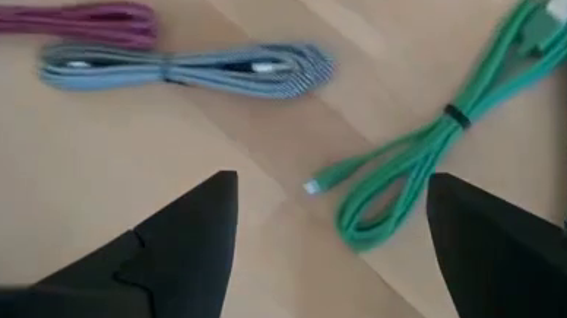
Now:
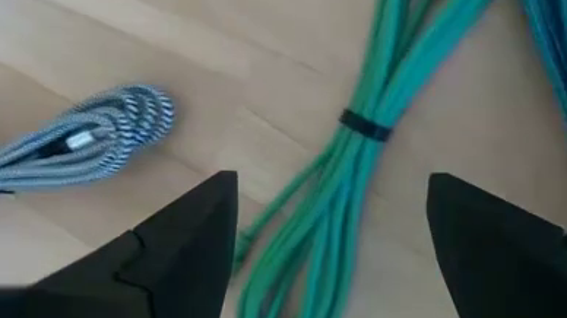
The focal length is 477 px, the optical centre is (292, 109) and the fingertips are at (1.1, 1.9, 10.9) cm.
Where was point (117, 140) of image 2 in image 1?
[299, 77]
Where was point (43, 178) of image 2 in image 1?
[224, 84]
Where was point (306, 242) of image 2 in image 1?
[399, 175]
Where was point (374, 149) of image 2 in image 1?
[459, 133]
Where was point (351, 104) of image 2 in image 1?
[454, 102]
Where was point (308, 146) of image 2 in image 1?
[414, 119]
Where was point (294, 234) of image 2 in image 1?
[396, 169]
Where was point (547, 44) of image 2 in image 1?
out of view
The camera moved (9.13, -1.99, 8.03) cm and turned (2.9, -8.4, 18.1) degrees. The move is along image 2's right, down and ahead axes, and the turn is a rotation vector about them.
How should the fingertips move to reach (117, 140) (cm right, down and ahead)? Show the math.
Match in image 1: (299, 77)
Lens distortion: small
Corrected for the turn = (299, 77) rotated by (-2.9, 8.4, -18.1) degrees = (362, 89)
Shift in x = 362 - 117 = 245 px
Pixels from centre = 362 - 292 = 70 px
Depth = (focal length * move right - pixels from centre * move ahead) / shift = (477 * 9.13 - 70 * 8.03) / 245 = (4355.01 - 562.1) / 245 = 3792.91 / 245 = 15.5 cm
Right of the camera = (x - centre x) * depth / focal length = (117 - 292) * 15.5 / 477 = -5.7 cm
Down from the camera = (y - centre y) * depth / focal length = (140 - 109) * 15.5 / 477 = 1.0 cm
Offset = (right, down, depth) - fingertips = (-5.7, 1.0, 15.5) - (1.1, 1.9, 10.9) = (-6.8, -0.9, 4.6) cm
Between the fingers? no
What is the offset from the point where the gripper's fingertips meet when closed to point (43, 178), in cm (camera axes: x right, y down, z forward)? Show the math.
Match in image 1: (224, 84)
Lens distortion: small
Corrected for the turn = (224, 84) rotated by (-2.9, 8.4, -18.1) degrees = (293, 119)
Shift in x = 293 - 43 = 250 px
Pixels from centre = 293 - 292 = 1 px
Depth = (focal length * move right - pixels from centre * move ahead) / shift = (477 * 9.13 - 1 * 8.03) / 250 = (4355.01 - 8.03) / 250 = 4346.98 / 250 = 17.4 cm
Right of the camera = (x - centre x) * depth / focal length = (43 - 292) * 17.4 / 477 = -9.1 cm
Down from the camera = (y - centre y) * depth / focal length = (178 - 109) * 17.4 / 477 = 2.5 cm
Offset = (right, down, depth) - fingertips = (-9.1, 2.5, 17.4) - (1.1, 1.9, 10.9) = (-10.2, 0.6, 6.5) cm
Between the fingers? no
